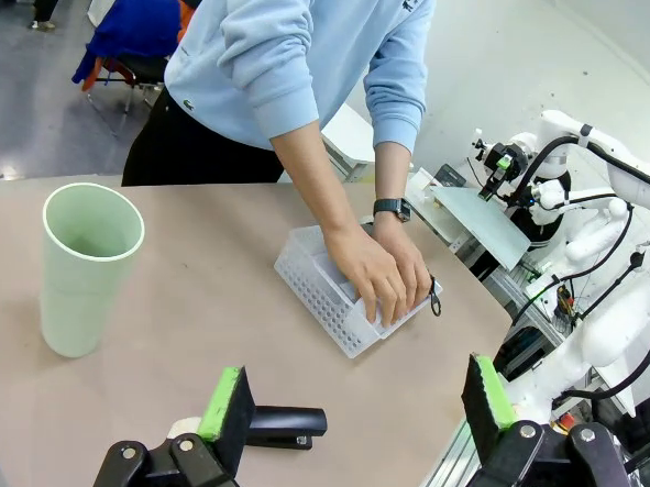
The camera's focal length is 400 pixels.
Say which is more distant from the camera: the cup near (87, 264) or the spot at pixel (508, 216). Reply in plain English. The spot at pixel (508, 216).
How far is the cup near (87, 264) to the stapler near (285, 423)? Round it. Reply in plain English. About 25 centimeters, straight-line.
From this vantage point, how far off is the stapler near (285, 423)? Round it. Reply in plain English. 38 centimeters from the camera.
Compared with the spot at pixel (62, 309), is the spot at pixel (42, 195) closer to the camera? no
Depth comparison between the spot at pixel (253, 371) and the spot at pixel (498, 50): which is farther? Reply in plain English. The spot at pixel (498, 50), it's more distant.
I'd like to know the distance between the spot at pixel (121, 366) and the spot at pixel (23, 482). Round it. Reply in plain English. The distance is about 17 centimeters.
How much more distant from the viewpoint is the spot at pixel (121, 366) than the spot at pixel (23, 482)? Round it. Reply in plain English. It's 15 centimeters deeper.
